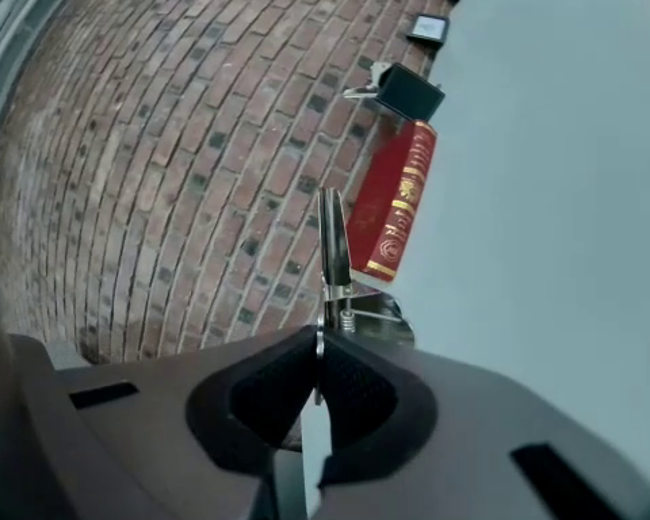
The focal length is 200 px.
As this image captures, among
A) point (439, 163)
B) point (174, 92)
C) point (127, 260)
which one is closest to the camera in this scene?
point (439, 163)

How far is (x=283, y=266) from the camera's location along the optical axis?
476 millimetres

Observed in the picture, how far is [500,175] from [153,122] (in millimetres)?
674

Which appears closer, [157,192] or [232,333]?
[157,192]

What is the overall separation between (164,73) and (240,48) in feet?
0.691

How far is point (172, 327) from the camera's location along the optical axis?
0.473 m

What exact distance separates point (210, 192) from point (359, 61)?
50.0cm

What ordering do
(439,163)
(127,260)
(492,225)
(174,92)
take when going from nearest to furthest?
(492,225) → (439,163) → (174,92) → (127,260)

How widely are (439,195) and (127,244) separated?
684mm

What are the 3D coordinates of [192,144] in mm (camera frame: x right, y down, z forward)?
(-305, -259, 372)

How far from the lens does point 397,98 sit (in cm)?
30.8

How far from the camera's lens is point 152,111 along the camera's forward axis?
0.328 m

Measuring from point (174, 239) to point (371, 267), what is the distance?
17.74 inches

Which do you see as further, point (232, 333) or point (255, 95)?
point (232, 333)

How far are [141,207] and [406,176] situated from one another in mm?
585

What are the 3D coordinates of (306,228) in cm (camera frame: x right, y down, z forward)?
(-4.2, -7.2, 46.2)

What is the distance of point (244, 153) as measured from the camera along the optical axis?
399 millimetres

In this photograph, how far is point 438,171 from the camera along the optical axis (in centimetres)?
26.9

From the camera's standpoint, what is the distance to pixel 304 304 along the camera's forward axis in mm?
507

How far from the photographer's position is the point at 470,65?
22.9 centimetres

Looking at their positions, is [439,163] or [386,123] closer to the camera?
[439,163]

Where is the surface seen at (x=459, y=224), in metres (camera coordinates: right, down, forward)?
(0.152, -0.037, 0.206)

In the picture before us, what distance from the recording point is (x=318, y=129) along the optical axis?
41.0cm
